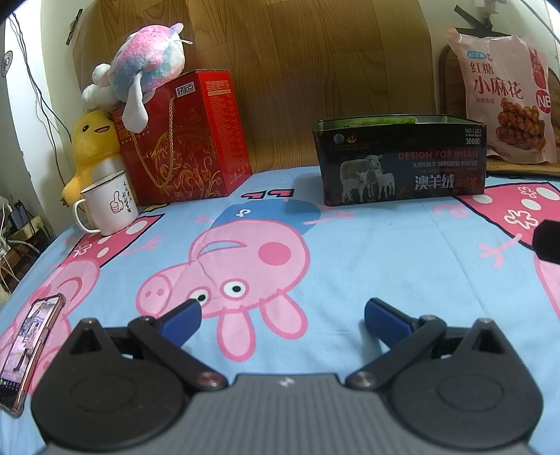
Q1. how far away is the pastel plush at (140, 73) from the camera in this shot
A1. 279 millimeters.

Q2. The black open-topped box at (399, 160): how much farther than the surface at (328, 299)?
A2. 74 millimeters.

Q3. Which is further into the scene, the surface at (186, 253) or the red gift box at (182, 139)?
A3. The red gift box at (182, 139).

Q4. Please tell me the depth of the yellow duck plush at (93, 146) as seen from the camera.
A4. 340 millimeters.

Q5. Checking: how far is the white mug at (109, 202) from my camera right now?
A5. 331 millimeters.

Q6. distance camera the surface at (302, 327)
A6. 152 millimeters.

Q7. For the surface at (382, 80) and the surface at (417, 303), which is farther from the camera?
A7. The surface at (382, 80).

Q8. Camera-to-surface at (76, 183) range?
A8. 351 millimeters.

